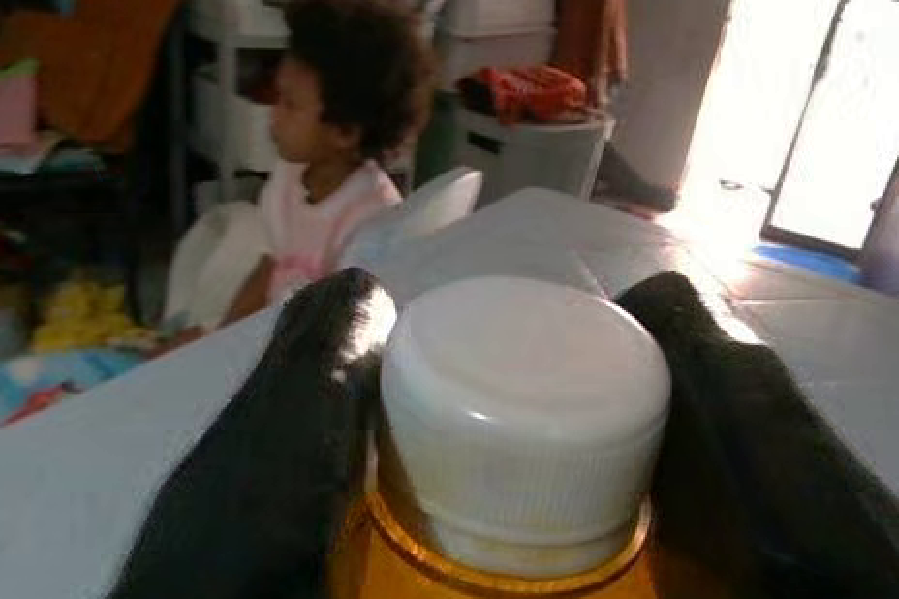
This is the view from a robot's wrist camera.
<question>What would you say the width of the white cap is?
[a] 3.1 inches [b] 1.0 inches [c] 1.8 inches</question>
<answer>b</answer>
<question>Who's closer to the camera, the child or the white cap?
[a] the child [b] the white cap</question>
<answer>b</answer>
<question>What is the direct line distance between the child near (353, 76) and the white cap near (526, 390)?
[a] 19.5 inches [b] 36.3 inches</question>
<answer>b</answer>
